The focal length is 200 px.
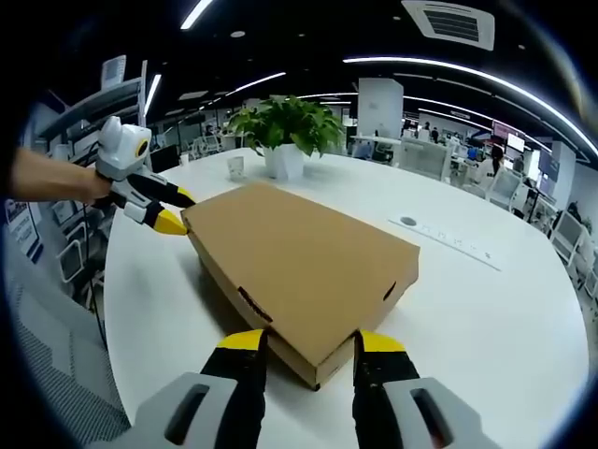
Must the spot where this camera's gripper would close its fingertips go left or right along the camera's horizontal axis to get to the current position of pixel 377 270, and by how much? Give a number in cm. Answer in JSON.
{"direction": "right", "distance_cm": 4.0}

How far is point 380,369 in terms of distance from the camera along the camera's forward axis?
66mm

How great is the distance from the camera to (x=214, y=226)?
0.654 ft

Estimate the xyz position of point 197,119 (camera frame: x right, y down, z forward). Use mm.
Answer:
(-3642, -3988, 4865)

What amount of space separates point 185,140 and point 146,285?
6.78m

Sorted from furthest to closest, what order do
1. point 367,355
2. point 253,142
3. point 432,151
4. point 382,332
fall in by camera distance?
point 432,151 > point 253,142 > point 382,332 > point 367,355

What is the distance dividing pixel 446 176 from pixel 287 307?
6.279 ft

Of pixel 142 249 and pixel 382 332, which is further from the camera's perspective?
pixel 142 249

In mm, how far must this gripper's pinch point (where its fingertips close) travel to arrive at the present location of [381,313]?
43

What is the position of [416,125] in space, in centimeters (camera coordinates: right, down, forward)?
(352.3, -371.8, 493.2)

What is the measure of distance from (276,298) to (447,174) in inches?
76.20

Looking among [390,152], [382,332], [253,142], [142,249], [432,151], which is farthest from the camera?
[390,152]

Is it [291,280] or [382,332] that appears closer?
[291,280]

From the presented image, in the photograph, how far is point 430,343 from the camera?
17.4 centimetres

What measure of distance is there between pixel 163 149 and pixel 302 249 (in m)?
2.70

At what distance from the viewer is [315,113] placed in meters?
0.55

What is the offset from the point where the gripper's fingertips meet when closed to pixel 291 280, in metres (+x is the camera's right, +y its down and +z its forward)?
(-0.022, -0.028, 0.007)

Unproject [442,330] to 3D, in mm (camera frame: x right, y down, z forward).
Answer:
(167, 113, 185)

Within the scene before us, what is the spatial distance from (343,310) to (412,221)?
0.39 m

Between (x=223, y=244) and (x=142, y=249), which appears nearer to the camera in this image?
(x=223, y=244)

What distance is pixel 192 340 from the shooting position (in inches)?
7.12

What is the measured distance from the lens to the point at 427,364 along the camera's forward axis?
153 mm

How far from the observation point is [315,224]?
0.19m

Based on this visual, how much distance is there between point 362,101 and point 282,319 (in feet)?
19.67

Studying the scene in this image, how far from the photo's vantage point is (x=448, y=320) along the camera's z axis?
0.643ft

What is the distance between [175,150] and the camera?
77.25 inches

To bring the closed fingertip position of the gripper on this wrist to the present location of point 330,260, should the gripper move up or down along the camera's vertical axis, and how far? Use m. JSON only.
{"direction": "up", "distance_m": 0.040}
